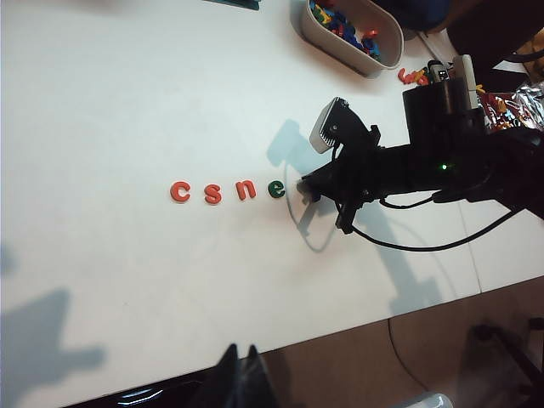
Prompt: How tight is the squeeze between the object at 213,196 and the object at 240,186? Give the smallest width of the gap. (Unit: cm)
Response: 2

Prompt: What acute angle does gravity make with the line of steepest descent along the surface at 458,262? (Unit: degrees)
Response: 90

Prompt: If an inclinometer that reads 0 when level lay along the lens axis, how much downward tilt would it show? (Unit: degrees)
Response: 59

